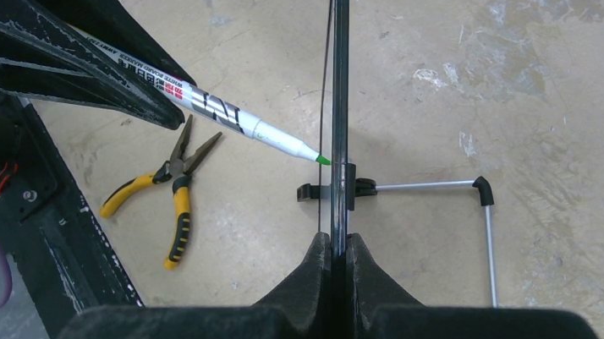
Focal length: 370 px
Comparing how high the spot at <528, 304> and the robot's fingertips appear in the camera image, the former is lower.
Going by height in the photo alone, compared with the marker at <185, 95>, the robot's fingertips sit lower.
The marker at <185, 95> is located 0.097 metres from the end effector's fingertips.
